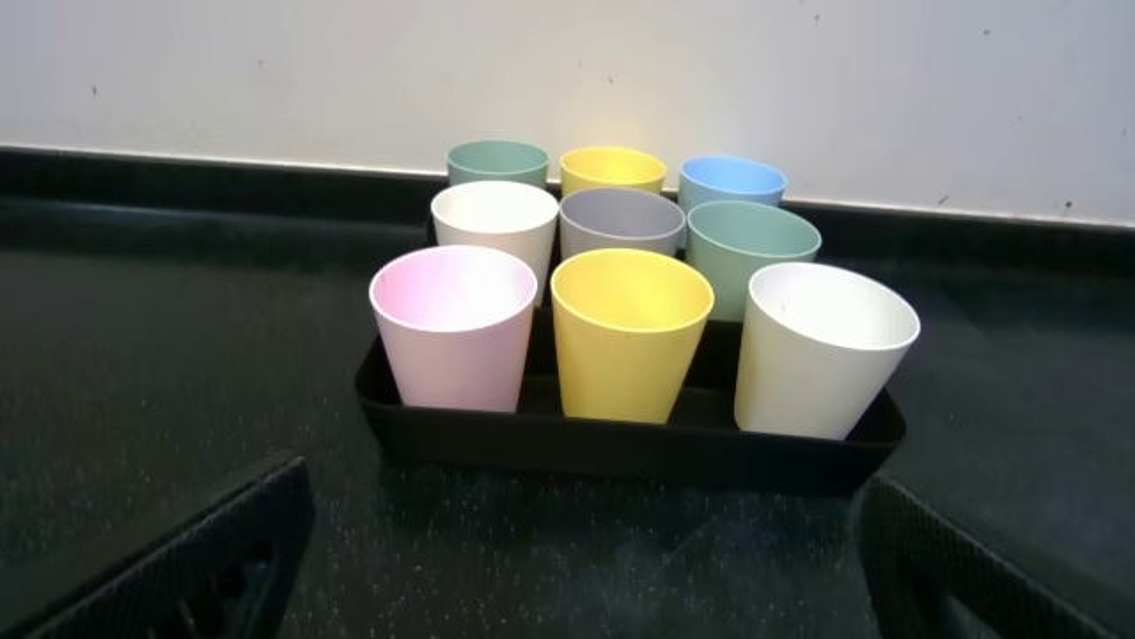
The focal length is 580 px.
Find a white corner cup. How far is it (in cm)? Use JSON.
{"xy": [825, 347], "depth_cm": 24.8}
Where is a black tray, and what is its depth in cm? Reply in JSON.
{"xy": [621, 444], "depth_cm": 27.3}
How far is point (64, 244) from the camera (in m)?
0.45
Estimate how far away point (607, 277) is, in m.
0.29
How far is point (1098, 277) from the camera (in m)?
0.51
